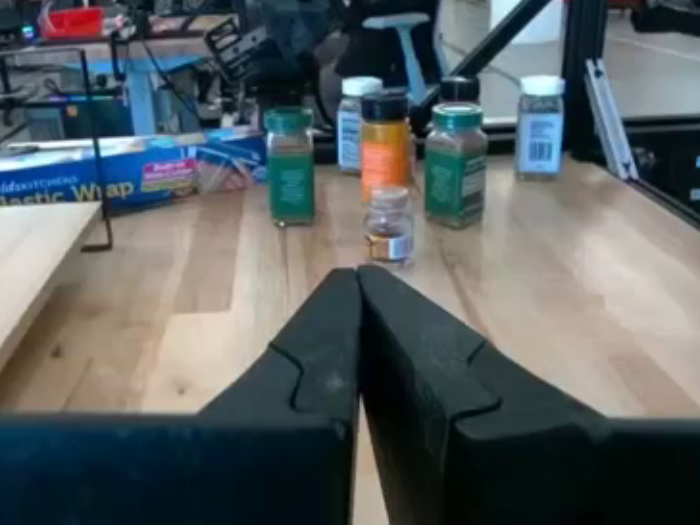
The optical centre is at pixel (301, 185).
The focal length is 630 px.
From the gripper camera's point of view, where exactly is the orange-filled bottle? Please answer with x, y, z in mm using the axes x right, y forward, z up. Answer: (79, 593, 76)
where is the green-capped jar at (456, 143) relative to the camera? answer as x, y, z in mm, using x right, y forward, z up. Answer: (140, 557, 37)
